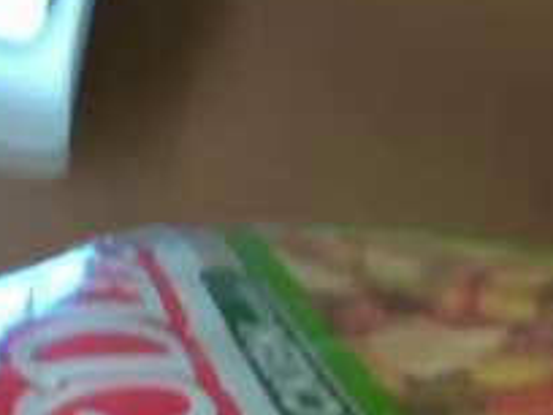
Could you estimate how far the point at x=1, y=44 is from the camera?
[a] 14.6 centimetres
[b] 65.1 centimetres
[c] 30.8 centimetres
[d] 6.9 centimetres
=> c
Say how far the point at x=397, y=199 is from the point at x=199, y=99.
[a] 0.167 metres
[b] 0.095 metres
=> b
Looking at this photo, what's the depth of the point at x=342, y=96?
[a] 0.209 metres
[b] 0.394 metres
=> b
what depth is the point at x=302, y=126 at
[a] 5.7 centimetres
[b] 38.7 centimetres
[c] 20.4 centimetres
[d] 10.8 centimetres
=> b
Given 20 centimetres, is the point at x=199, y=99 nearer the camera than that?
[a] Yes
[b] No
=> b
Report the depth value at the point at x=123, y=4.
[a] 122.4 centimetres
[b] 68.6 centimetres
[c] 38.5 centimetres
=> c
